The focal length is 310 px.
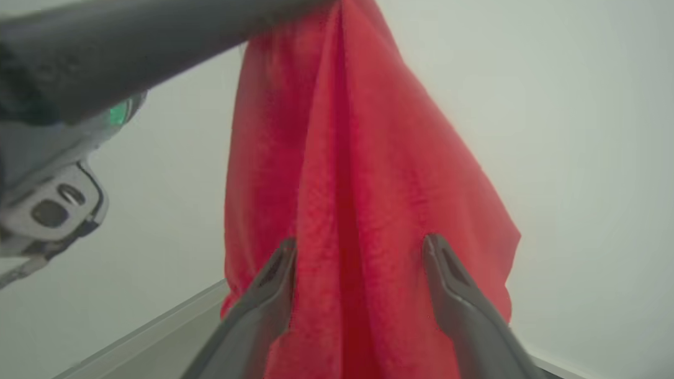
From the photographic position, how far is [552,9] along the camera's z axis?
398mm

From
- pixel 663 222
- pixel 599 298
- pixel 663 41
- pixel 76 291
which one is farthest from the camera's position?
pixel 76 291

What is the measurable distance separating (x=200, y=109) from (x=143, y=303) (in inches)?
18.02

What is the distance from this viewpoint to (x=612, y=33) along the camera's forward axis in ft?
1.190

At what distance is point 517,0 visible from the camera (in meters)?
0.422

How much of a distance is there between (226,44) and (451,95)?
502mm

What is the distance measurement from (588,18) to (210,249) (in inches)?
33.86

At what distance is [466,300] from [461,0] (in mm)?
528

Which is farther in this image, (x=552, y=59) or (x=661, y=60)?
(x=552, y=59)

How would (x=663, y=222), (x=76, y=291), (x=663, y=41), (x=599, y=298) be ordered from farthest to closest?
(x=76, y=291) > (x=599, y=298) > (x=663, y=222) > (x=663, y=41)

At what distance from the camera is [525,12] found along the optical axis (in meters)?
0.420

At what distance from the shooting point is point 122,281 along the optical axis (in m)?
0.657

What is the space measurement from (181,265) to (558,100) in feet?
2.723

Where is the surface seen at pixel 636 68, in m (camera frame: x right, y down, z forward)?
(0.374, -0.154, 0.356)

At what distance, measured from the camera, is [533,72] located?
0.434 m

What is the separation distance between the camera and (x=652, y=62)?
0.345m

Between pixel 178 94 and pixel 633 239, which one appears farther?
pixel 178 94

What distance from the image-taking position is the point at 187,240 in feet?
2.455

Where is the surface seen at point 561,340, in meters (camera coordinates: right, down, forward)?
(0.424, 0.284, 0.517)

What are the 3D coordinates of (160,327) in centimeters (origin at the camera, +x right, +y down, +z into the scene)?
(-43.4, 33.8, 74.2)

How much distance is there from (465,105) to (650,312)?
1.449 feet

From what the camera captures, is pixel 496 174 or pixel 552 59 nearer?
pixel 552 59

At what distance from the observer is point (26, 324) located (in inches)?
21.50
